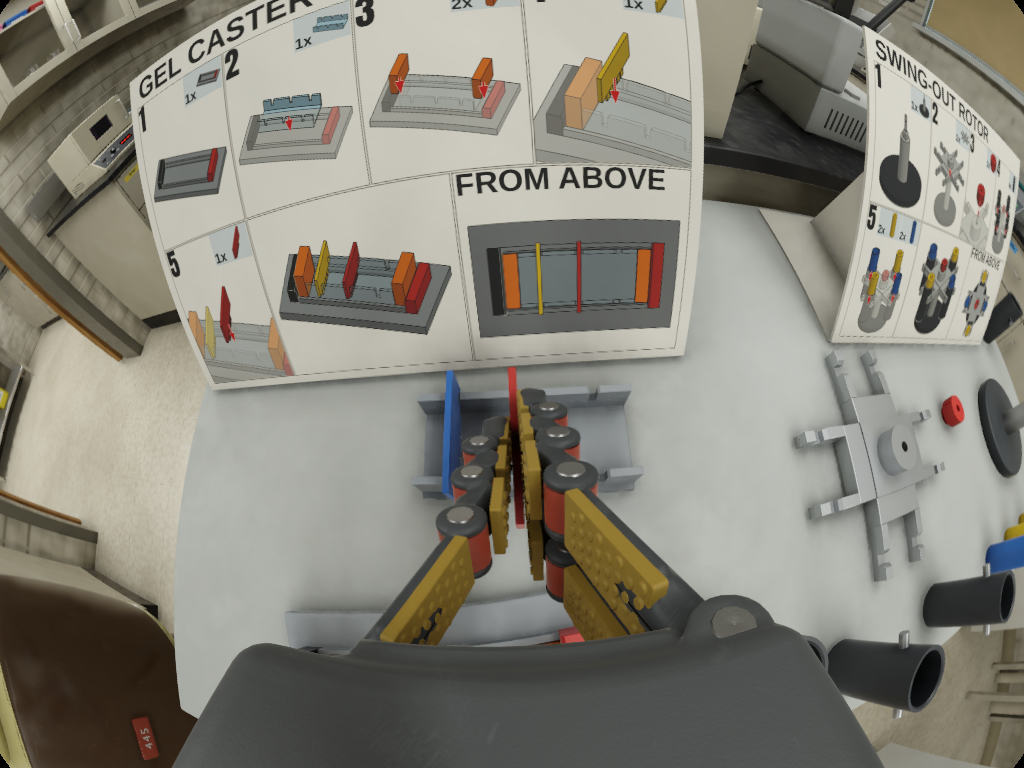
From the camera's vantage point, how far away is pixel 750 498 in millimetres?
226

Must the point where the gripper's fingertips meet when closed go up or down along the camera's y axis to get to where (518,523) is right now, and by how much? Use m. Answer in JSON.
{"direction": "down", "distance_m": 0.031}

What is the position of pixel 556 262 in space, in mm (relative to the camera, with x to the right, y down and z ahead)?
(28, -78, 234)

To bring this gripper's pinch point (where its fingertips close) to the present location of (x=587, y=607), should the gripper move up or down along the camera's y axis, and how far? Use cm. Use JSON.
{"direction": "down", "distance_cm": 2.8}

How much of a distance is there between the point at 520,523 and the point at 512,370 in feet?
0.241

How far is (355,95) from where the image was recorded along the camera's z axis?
168 mm

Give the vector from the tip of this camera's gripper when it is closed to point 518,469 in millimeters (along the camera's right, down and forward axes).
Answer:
(1, 9, -1)

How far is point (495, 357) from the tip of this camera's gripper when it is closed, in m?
0.117

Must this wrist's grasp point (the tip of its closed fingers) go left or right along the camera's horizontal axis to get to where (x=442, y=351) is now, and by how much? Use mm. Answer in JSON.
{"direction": "left", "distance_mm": 52}

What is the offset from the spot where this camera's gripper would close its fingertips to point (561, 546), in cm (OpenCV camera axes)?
(1.3, 1.9, -6.2)

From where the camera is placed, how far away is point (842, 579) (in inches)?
7.34

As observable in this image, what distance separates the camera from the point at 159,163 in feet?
0.548

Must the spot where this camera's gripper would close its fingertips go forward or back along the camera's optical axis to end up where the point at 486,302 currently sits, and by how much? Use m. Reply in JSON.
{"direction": "forward", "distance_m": 0.082}

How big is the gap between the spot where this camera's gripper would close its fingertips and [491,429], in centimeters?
1.4

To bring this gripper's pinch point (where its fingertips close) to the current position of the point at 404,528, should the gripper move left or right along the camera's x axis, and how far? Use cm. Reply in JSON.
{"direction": "left", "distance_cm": 7.3}

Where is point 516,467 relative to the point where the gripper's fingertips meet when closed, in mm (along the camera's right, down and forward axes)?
(0, 8, -1)

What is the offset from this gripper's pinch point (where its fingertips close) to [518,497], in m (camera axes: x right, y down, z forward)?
(0.001, 0.021, -0.007)

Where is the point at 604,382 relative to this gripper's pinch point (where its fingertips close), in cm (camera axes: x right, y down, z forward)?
(6.6, -3.0, 10.6)
